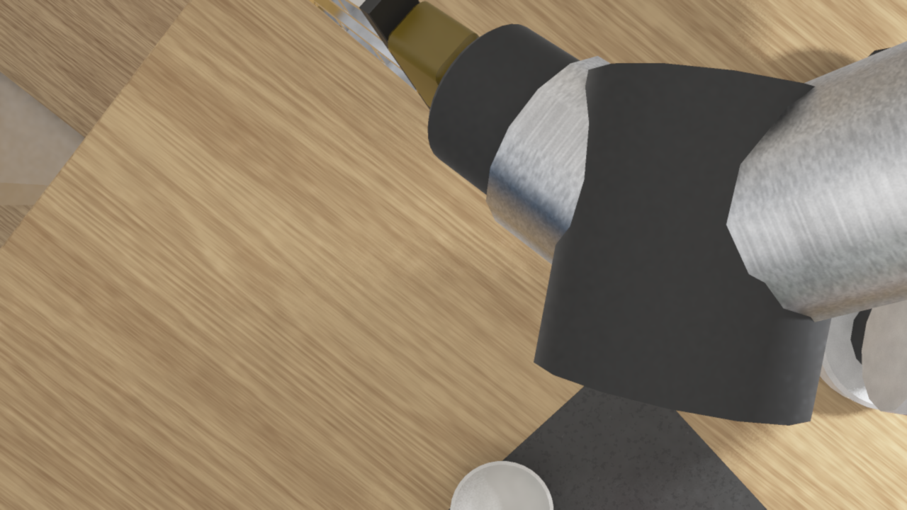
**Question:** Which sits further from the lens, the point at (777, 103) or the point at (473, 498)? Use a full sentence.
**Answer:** Of the pair the point at (473, 498) and the point at (777, 103), the one farther out is the point at (473, 498).

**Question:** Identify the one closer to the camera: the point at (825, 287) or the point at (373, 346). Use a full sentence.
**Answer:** Of the point at (825, 287) and the point at (373, 346), nearest the camera position is the point at (825, 287).

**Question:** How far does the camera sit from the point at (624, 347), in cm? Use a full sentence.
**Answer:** The point at (624, 347) appears at a camera distance of 31.3 cm.

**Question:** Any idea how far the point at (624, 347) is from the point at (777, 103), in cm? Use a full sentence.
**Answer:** From the point at (624, 347) to the point at (777, 103) it is 9.0 cm.

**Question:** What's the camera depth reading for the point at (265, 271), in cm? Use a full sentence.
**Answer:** In this image, the depth of the point at (265, 271) is roughly 83.3 cm.

